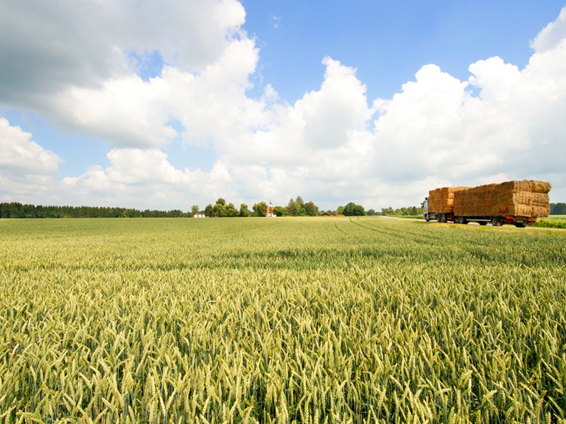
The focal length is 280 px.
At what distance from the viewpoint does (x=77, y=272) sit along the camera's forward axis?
5.31 metres

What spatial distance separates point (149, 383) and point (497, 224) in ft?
102

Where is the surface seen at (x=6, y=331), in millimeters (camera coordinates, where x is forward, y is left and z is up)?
(2410, 2361, -1022)

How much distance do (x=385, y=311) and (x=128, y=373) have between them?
203 cm

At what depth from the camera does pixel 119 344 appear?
2.00 meters

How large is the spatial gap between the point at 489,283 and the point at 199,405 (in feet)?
12.4

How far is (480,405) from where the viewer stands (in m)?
1.37

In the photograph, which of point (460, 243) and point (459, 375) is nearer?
point (459, 375)

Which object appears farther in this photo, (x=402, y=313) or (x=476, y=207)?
(x=476, y=207)

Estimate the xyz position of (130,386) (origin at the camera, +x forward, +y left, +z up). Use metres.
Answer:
(1.45, 0.78, -0.90)

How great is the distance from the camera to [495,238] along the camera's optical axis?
448 inches

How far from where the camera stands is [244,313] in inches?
98.1

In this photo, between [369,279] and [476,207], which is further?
[476,207]

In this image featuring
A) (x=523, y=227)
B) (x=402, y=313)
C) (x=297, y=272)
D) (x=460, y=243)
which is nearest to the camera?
(x=402, y=313)

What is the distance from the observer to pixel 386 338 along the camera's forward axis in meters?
1.98

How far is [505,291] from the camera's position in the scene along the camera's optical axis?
3.36 m

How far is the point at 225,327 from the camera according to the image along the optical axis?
240cm

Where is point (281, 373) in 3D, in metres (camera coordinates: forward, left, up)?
(1.57, 0.01, -0.90)

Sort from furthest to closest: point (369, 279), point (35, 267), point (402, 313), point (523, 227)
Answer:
1. point (523, 227)
2. point (35, 267)
3. point (369, 279)
4. point (402, 313)

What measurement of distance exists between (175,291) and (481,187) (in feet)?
101

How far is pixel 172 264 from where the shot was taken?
6895 millimetres

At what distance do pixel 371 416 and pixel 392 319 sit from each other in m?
1.10

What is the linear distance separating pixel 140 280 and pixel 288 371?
3539mm
